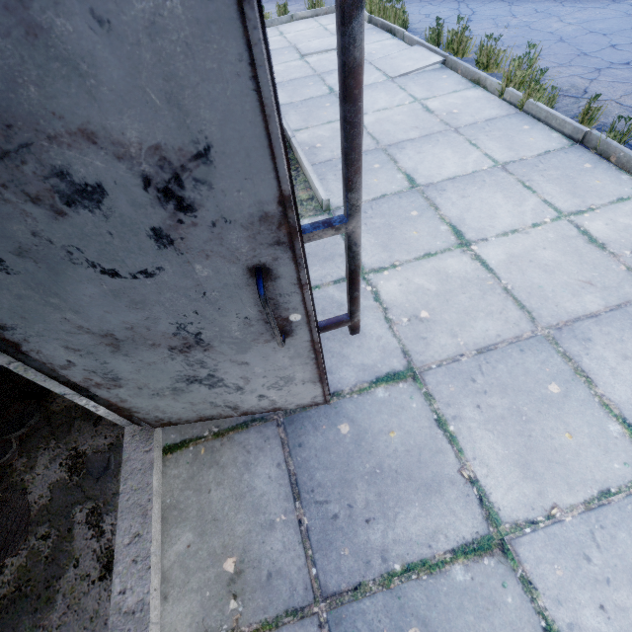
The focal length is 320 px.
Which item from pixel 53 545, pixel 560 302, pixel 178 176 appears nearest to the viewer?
pixel 178 176

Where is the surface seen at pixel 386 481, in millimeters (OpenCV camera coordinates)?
(414, 970, 1854)

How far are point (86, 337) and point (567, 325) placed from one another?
295 centimetres

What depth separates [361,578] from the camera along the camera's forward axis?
5.29 ft

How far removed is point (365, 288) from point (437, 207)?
1314 millimetres

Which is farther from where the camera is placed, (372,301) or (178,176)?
(372,301)

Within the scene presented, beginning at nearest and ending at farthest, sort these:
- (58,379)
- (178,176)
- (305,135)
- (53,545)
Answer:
(178,176)
(58,379)
(53,545)
(305,135)

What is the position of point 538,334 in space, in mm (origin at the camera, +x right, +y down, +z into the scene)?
(1623, 133, 2303)

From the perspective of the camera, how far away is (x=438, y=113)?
4.44m

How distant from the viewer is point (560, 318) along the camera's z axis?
7.74ft

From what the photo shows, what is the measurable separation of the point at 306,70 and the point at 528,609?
761 cm

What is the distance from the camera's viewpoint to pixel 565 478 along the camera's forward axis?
177 cm

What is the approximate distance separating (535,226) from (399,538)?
2.87 meters

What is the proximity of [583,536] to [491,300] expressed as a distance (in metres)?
1.54

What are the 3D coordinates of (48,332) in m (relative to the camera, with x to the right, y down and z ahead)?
(-1.00, 0.06, 1.18)

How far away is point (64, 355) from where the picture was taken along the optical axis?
1312mm

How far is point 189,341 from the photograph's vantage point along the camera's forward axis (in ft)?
4.33

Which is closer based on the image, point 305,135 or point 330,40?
point 305,135

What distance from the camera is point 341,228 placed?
1.61m

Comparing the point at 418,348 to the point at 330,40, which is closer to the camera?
the point at 418,348

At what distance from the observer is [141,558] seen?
1.67m

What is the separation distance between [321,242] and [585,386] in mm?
2329

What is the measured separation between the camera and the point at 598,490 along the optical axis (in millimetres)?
1723
